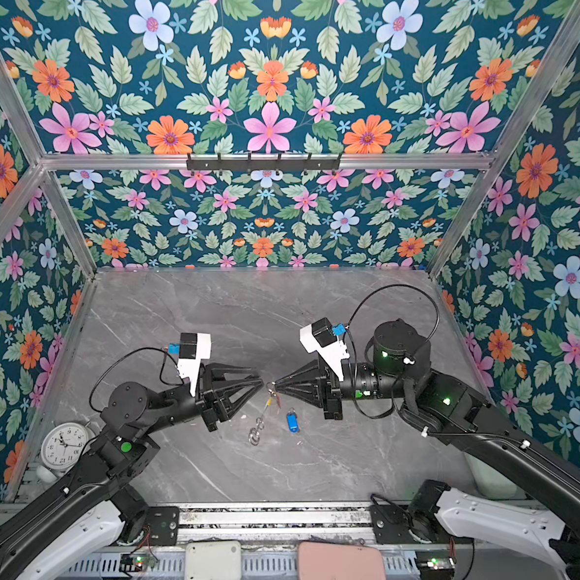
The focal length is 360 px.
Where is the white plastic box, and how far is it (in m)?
(201, 558), 0.705 m
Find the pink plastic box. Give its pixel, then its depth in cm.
(313, 558), 70.2 cm
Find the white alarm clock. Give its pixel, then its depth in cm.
(63, 443), 82.6 cm
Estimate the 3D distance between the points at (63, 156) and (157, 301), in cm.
47.5
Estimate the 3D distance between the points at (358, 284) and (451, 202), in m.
0.359
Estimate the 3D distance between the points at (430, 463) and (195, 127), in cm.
98.5
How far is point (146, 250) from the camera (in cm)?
120.6
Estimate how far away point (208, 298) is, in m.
1.157
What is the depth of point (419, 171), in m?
0.996
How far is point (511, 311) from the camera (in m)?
0.925
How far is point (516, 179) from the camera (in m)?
0.899
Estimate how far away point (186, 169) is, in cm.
94.0
